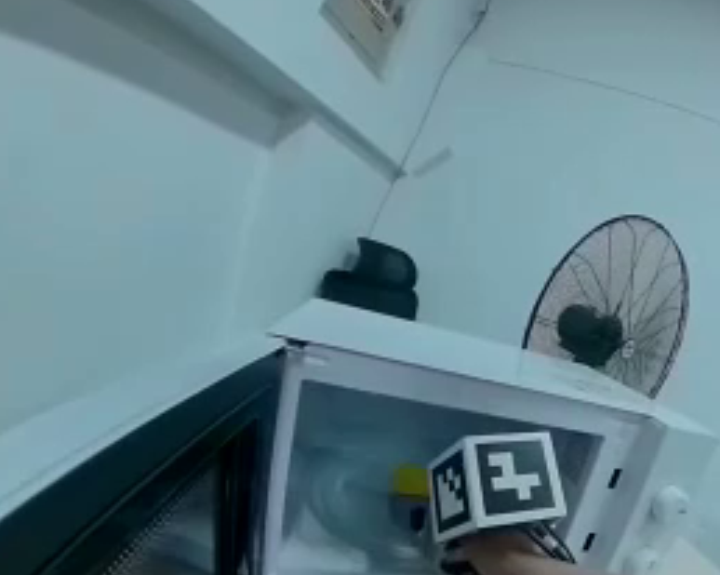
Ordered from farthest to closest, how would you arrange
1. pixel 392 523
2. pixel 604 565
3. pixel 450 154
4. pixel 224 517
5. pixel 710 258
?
pixel 450 154 > pixel 710 258 > pixel 392 523 > pixel 604 565 > pixel 224 517

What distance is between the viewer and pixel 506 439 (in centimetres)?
25.8

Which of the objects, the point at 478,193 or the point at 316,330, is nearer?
the point at 316,330

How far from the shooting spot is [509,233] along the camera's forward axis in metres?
1.751

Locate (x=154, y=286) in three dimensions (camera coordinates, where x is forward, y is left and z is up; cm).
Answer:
(114.9, 53.5, 1.8)

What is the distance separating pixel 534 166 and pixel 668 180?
22.79 inches

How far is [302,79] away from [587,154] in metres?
1.175

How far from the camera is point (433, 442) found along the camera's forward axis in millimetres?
593

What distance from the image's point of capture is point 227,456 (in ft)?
0.864

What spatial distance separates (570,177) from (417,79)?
0.752m

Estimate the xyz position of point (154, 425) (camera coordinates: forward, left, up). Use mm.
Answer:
(153, 77, -46)

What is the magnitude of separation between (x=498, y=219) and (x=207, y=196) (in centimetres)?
113.0

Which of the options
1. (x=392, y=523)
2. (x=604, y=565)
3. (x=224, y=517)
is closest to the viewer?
(x=224, y=517)

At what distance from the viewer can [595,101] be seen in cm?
164.2

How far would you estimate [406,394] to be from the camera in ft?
1.068

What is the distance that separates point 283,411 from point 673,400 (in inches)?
69.04

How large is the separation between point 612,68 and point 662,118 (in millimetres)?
321

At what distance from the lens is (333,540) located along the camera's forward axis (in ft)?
1.245

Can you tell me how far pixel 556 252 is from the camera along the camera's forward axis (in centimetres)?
165.7

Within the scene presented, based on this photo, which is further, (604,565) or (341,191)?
(341,191)

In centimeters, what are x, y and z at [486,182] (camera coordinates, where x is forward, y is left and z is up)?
(181.3, -52.5, 47.1)

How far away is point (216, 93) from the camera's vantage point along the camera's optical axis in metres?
1.157

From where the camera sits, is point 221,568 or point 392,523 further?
point 392,523
